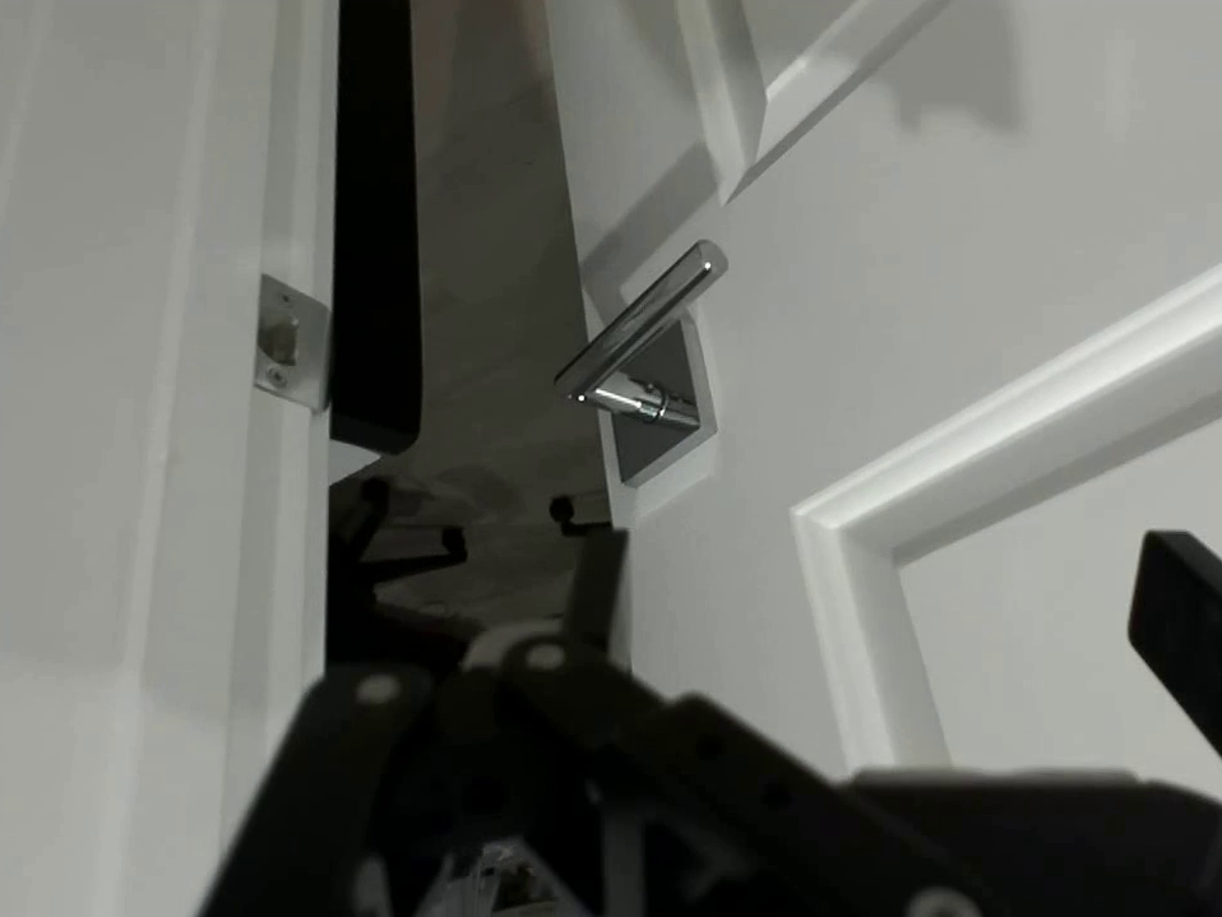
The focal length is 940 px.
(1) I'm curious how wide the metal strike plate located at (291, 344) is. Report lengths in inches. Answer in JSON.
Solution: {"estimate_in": 1.3}
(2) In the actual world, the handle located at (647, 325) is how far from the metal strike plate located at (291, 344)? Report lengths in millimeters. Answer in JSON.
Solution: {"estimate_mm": 154}
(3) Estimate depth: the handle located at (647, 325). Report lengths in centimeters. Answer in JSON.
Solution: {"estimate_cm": 43.0}
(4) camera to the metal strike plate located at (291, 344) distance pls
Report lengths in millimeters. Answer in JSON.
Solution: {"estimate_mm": 404}
